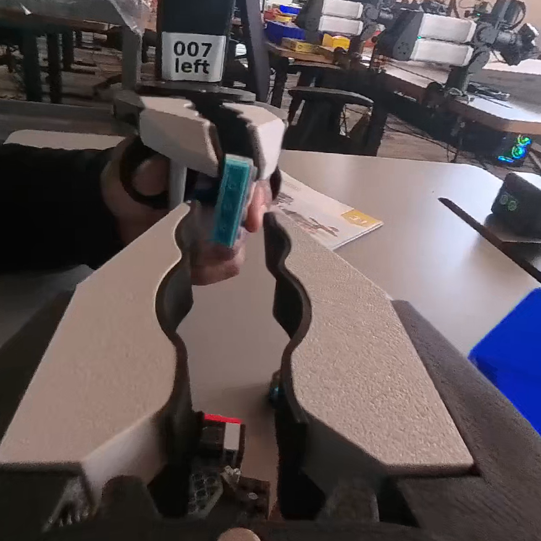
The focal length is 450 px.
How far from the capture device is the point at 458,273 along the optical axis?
1.544ft

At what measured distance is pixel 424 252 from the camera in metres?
0.496

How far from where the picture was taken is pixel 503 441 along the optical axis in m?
0.072

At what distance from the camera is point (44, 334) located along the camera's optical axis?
8.2 centimetres

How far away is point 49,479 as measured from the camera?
0.061 metres

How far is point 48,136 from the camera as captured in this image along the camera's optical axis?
0.569m

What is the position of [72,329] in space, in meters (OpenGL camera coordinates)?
(-0.038, -0.011, -0.083)

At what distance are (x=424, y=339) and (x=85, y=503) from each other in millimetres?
65

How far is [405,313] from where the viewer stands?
95mm

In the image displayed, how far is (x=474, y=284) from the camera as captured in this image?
0.457 metres

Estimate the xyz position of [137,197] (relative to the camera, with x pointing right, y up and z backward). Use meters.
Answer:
(-0.081, 0.045, -0.262)

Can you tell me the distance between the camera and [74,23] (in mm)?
1977

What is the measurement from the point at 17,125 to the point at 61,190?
2164 mm

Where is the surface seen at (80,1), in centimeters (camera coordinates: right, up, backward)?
(-67.9, 96.0, -149.8)
